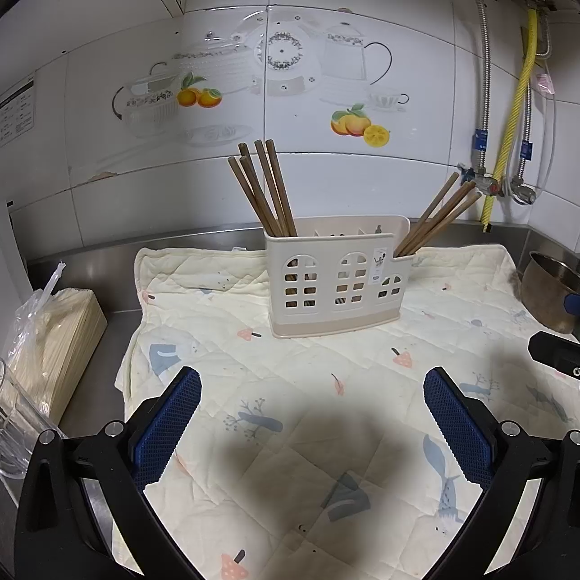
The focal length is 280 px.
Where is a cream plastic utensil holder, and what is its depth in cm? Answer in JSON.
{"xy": [335, 277], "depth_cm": 32.9}
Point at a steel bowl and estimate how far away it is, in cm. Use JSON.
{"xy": [548, 279], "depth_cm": 35.4}
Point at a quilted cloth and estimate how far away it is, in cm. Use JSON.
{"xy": [313, 466], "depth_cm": 21.5}
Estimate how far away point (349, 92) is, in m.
0.338
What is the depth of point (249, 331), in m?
0.368
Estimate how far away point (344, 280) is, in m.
0.333
